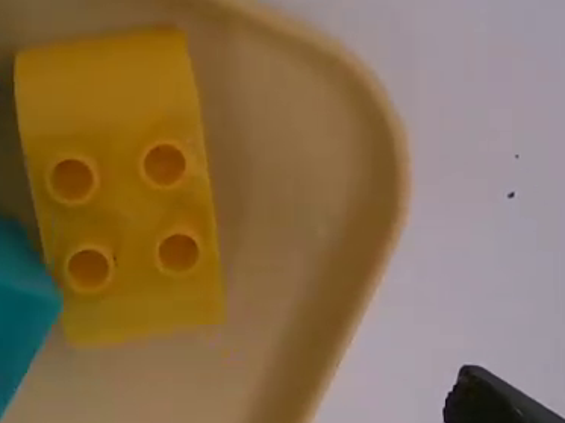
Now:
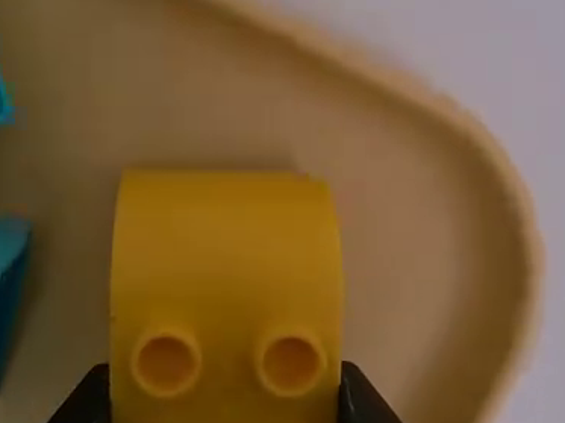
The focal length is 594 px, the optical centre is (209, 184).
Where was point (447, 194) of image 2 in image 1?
[339, 118]
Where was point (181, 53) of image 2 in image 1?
[116, 10]
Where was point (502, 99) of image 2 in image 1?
[386, 39]
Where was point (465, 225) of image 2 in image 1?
[355, 142]
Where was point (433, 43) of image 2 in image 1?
out of view
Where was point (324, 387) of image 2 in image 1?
on the gripper
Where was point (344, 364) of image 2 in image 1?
on the gripper
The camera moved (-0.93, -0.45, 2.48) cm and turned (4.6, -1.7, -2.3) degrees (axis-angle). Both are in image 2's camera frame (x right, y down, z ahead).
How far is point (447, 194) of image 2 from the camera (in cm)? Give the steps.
Same point in image 1: (339, 118)
Lens distortion: small
Without the rotation = (339, 118) rotated by (-4.6, 1.7, 2.3) degrees = (358, 171)
Parallax in x = 358 - 447 = -89 px
Pixels from centre = 358 - 209 = 149 px
Depth = (focal length * move right - pixels from centre * move ahead) / parallax = (594 * (-0.93) - 149 * 2.48) / (-89) = (-552.42 - 369.52) / (-89) = -921.94 / (-89) = 10.4 cm
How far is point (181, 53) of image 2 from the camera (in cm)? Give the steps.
Same point in image 1: (116, 10)
Lens distortion: small
Without the rotation = (116, 10) rotated by (-4.6, 1.7, 2.3) degrees = (142, 58)
Parallax in x = 142 - 181 = -39 px
Pixels from centre = 142 - 209 = -67 px
Depth = (focal length * move right - pixels from centre * move ahead) / parallax = (594 * (-0.93) - (-67) * 2.48) / (-39) = (-552.42 - (-166.16)) / (-39) = -386.26 / (-39) = 9.9 cm
